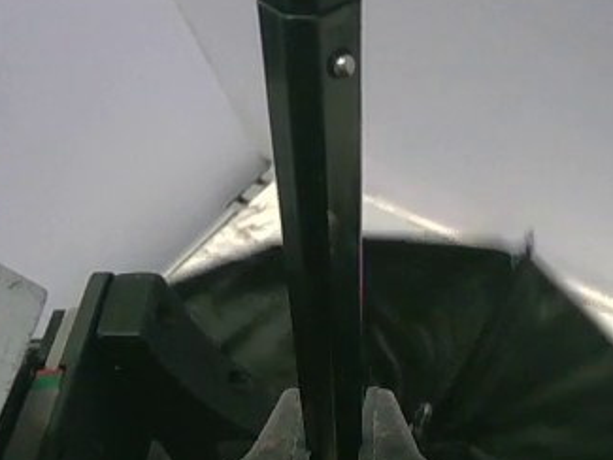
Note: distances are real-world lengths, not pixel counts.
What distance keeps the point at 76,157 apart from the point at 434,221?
33.3 centimetres

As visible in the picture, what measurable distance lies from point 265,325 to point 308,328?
536mm

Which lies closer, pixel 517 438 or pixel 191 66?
pixel 517 438

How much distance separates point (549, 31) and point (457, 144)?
150 mm

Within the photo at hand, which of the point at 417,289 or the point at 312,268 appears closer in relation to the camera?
the point at 312,268

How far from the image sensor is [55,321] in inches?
7.70

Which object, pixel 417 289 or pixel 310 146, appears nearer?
pixel 310 146

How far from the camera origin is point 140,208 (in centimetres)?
77.0

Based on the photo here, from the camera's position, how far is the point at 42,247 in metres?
0.715

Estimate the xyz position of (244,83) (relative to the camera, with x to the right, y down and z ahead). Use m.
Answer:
(-0.059, -0.141, 0.749)

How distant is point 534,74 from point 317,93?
40.1 cm

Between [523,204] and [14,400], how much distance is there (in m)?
0.441

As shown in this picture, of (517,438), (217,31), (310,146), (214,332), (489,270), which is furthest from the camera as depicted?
(217,31)

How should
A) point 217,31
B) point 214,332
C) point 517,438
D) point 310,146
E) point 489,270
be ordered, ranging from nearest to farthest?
point 310,146 → point 517,438 → point 489,270 → point 214,332 → point 217,31

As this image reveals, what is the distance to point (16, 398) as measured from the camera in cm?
17.1

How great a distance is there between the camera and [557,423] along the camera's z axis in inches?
18.92

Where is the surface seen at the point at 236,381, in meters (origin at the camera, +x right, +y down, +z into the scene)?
(-0.020, 0.044, 0.211)

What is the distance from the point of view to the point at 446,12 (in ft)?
1.523

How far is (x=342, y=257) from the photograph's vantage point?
0.087 meters

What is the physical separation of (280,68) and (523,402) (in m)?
0.475

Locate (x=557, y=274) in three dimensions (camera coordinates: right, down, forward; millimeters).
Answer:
(197, 34, 567)

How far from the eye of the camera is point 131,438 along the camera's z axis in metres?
0.195

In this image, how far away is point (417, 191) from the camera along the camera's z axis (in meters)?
0.645
